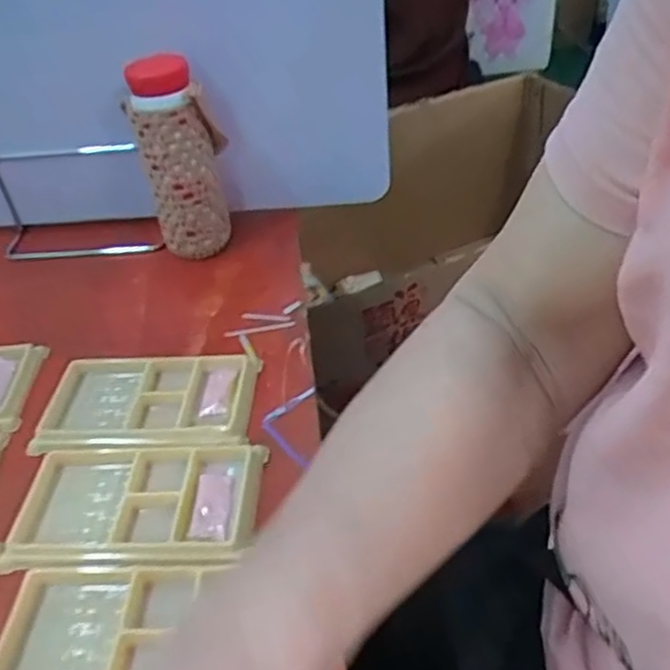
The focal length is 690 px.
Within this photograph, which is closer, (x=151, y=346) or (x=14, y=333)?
(x=151, y=346)

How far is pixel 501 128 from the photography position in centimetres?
121.0

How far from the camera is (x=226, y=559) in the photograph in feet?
1.187

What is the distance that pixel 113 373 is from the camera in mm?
484

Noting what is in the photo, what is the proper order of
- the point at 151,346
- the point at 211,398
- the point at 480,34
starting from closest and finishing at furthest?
the point at 211,398 < the point at 151,346 < the point at 480,34

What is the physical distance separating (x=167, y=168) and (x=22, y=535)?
288 millimetres

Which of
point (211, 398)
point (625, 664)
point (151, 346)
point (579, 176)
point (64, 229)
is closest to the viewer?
point (579, 176)

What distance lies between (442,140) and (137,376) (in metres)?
0.815

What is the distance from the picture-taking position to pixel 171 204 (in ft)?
1.847

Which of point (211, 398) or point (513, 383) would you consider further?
point (211, 398)

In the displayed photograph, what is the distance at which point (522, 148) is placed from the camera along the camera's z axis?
1.209 metres

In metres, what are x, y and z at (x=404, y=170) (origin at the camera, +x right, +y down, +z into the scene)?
(0.115, -0.274, 1.147)

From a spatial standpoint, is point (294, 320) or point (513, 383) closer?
point (513, 383)

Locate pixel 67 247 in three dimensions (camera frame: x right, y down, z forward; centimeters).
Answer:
(-24.1, -7.8, 62.2)

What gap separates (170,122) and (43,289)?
18.7cm

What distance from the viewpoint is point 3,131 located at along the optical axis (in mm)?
580

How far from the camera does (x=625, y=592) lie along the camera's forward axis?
26.5cm

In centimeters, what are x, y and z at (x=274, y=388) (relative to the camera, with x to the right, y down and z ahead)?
(-4.0, 3.6, 46.0)

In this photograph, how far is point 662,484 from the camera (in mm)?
239

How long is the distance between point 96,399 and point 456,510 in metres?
0.280

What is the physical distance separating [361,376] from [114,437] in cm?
36.3

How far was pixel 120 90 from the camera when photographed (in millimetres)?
522

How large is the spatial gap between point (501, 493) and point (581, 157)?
0.475ft
